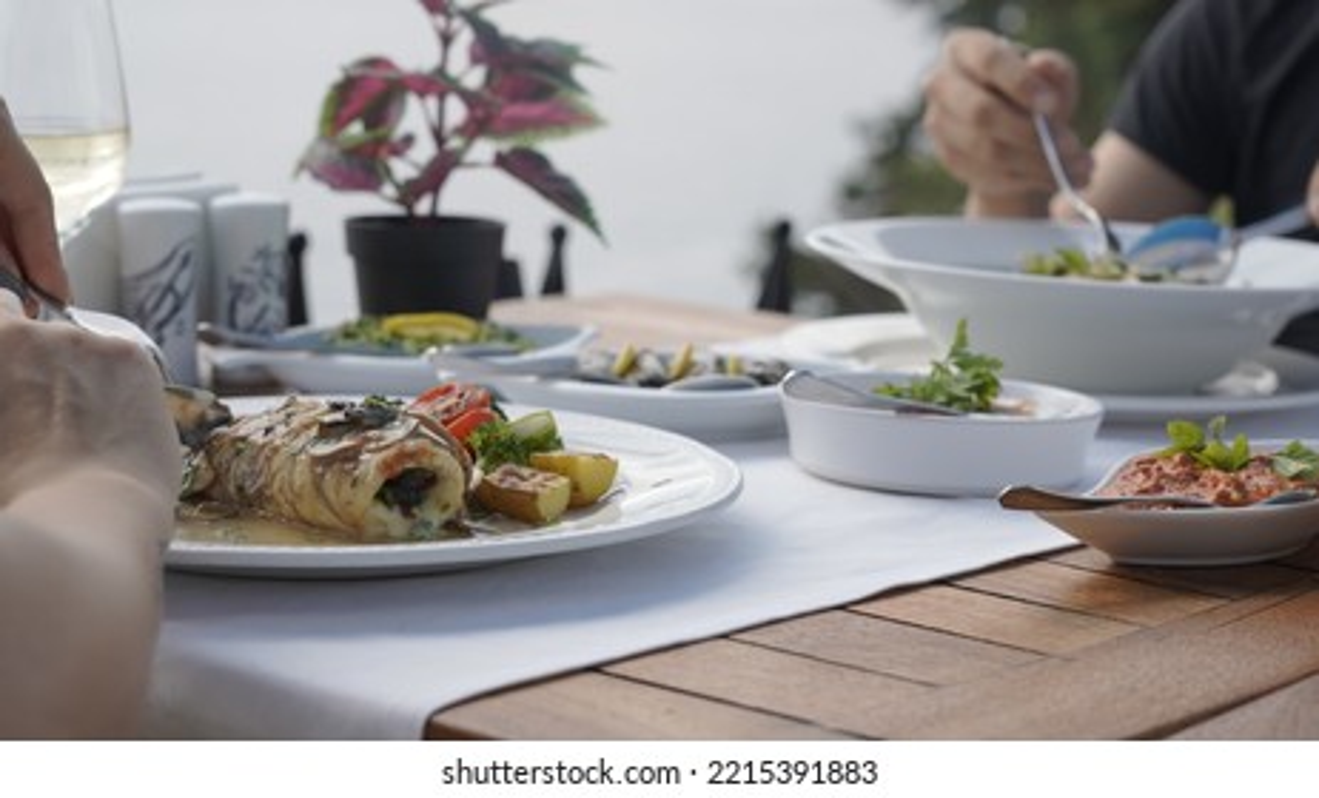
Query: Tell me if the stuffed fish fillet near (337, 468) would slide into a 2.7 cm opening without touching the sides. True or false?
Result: False
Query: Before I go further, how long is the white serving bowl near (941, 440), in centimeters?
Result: Around 14.5 cm
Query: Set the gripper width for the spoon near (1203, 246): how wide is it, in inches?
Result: Around 1.6 in
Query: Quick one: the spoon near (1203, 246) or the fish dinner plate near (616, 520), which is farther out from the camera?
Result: The spoon
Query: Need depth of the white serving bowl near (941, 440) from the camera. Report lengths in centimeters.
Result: Around 166.9 cm
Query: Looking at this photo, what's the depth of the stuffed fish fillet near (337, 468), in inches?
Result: Around 58.5 in
